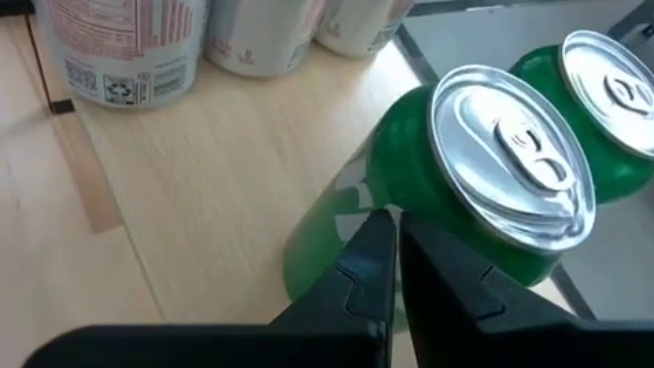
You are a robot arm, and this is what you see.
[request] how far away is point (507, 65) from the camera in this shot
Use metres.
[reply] It's 1.962 m away.
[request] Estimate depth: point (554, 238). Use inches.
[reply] About 4.2 in from the camera.
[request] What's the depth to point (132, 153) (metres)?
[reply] That's 0.208 m.
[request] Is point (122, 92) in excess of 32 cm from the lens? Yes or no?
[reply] No
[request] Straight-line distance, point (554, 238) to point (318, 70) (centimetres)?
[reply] Looks like 19.0 cm.
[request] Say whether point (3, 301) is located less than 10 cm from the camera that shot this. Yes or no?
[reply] No
